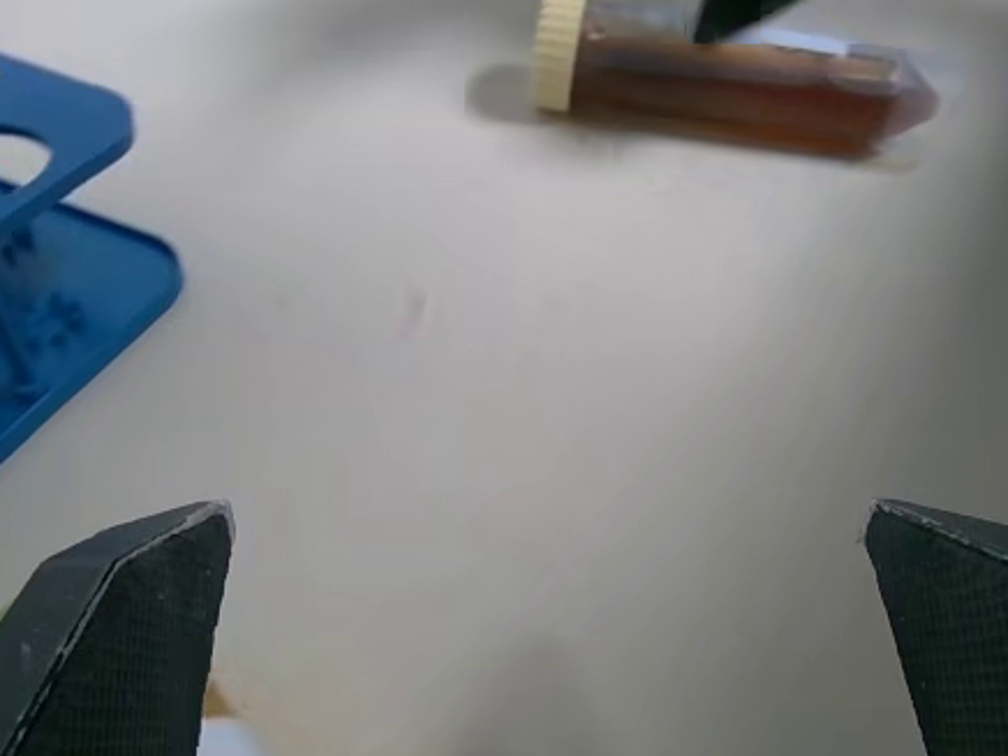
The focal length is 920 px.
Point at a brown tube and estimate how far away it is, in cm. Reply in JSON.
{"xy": [616, 63], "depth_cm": 25.2}
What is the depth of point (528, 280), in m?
0.214
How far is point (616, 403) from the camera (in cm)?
18.9
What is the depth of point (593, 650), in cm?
15.3
